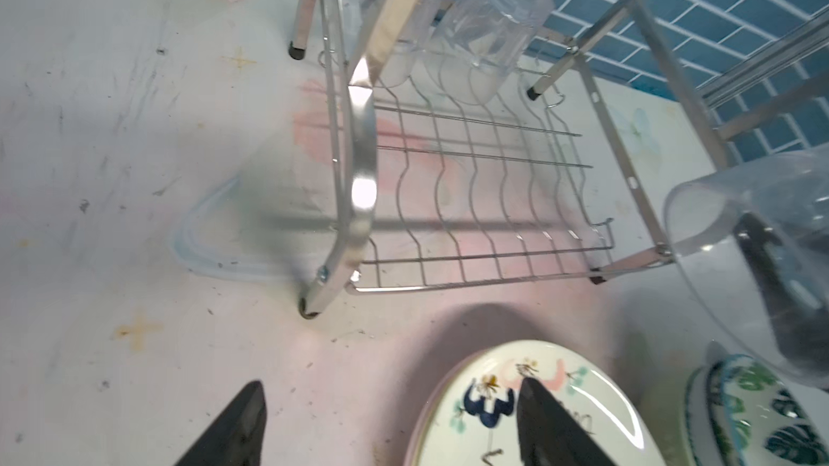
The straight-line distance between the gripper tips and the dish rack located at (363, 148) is 9cm.
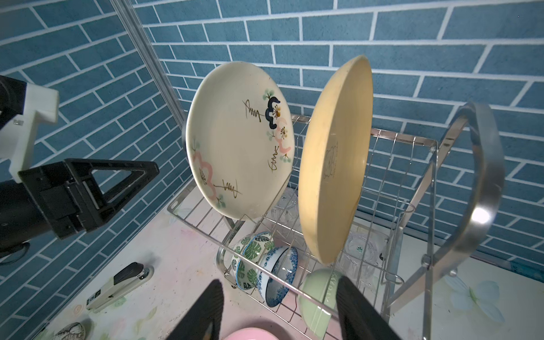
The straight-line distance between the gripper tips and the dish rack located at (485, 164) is 17cm.
